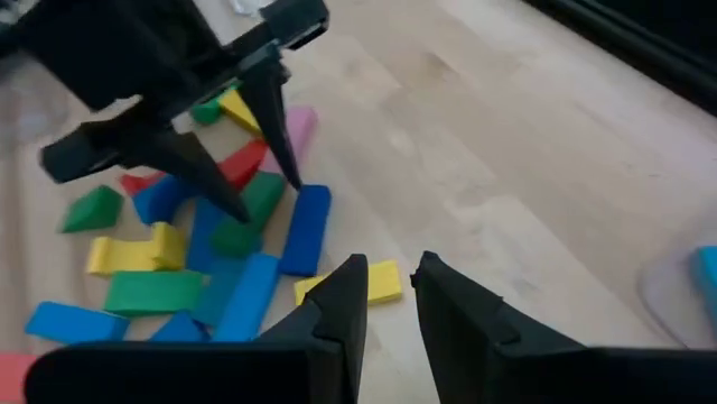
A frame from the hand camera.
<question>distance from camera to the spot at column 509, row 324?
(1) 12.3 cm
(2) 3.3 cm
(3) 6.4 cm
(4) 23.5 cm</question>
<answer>(3) 6.4 cm</answer>
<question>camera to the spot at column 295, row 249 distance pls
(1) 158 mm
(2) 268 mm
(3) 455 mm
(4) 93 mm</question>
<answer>(2) 268 mm</answer>
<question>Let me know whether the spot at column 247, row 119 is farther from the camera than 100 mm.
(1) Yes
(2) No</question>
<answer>(1) Yes</answer>
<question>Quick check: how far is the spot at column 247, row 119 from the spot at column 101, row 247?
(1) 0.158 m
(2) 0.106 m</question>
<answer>(1) 0.158 m</answer>
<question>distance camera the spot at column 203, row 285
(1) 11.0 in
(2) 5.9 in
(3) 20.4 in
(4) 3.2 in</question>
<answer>(1) 11.0 in</answer>
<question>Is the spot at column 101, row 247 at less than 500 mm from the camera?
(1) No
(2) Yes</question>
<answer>(2) Yes</answer>
